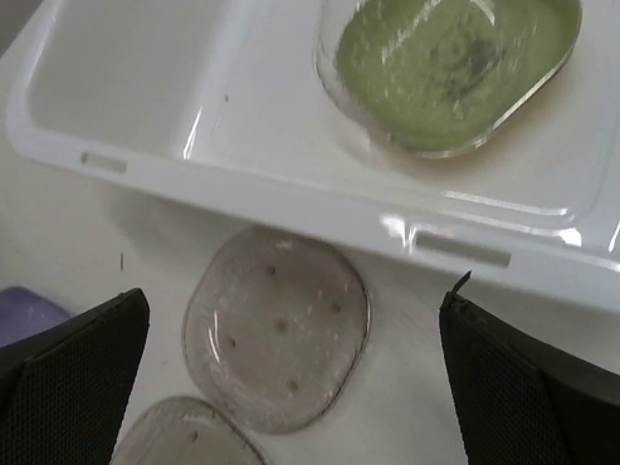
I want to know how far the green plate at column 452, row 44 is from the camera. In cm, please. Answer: It's about 37 cm away.
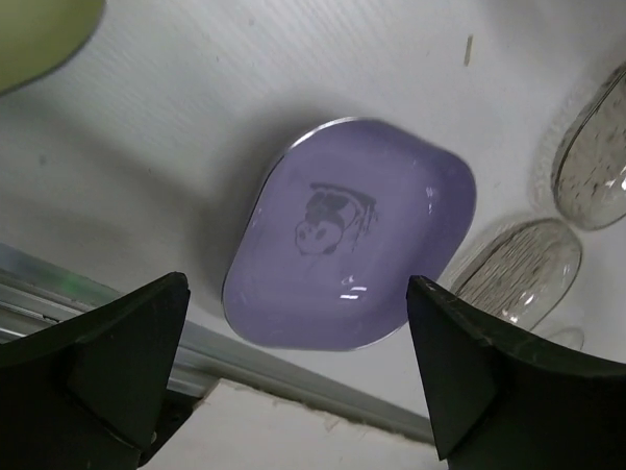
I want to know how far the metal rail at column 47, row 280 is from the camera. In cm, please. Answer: It's about 21 cm away.
